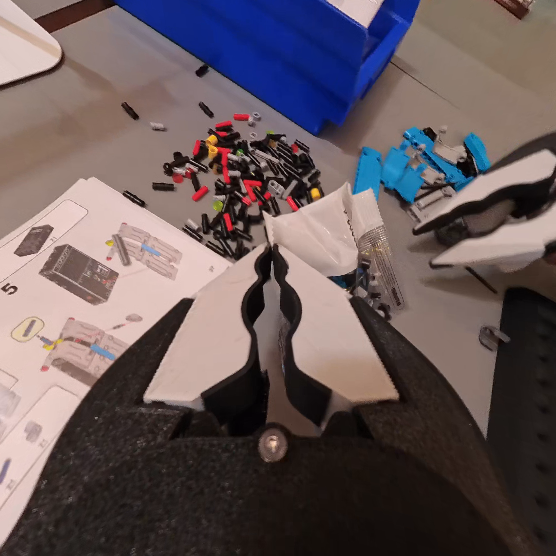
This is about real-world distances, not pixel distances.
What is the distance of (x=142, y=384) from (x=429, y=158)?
0.369 metres

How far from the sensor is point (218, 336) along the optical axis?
8.0 centimetres

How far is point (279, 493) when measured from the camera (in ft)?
0.152

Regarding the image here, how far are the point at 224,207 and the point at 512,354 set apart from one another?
0.279 meters

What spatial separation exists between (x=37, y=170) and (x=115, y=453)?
228 millimetres

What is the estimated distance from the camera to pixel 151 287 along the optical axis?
18.2cm

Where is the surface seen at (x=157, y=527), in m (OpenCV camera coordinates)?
(-0.019, 0.039, 0.043)

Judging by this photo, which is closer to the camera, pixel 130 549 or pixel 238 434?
pixel 130 549

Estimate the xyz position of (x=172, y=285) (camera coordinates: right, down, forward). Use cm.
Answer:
(-7.4, 0.4, 18.7)

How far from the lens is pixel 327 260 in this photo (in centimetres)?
15.3

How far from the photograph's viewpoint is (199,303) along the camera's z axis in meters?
0.092

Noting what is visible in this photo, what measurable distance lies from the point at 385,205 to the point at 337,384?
248mm

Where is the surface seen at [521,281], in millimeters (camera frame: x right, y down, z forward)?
(258, 2, 286)

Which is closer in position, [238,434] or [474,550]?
[474,550]

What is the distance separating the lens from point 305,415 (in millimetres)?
79

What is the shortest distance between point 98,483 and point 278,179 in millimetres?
235

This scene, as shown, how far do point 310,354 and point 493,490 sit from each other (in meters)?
0.043

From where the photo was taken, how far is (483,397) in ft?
0.742

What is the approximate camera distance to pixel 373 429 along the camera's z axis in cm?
5.9

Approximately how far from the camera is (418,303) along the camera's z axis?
242 millimetres

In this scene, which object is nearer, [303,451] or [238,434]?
[303,451]
